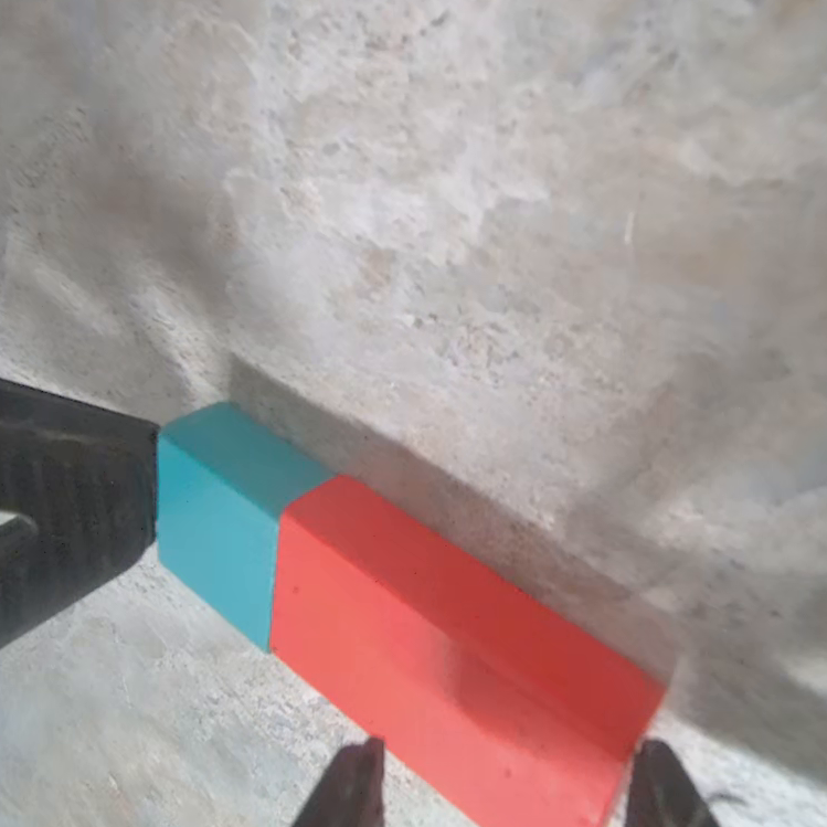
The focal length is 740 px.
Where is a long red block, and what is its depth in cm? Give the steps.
Location: (499, 700)
Edge pixels: (280, 538), (617, 793)
Span in pixels = sqrt((617 - 280)**2 + (793 - 538)**2) = 423 px
True span ~ 6.0 cm
Depth = focal length * true span / span in pixels = 740 * 6.0 / 423 = 10.5 cm
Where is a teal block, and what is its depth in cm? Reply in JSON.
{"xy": [234, 474], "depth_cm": 12.5}
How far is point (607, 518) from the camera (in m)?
0.105
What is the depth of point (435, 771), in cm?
11.2
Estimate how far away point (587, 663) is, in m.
0.104
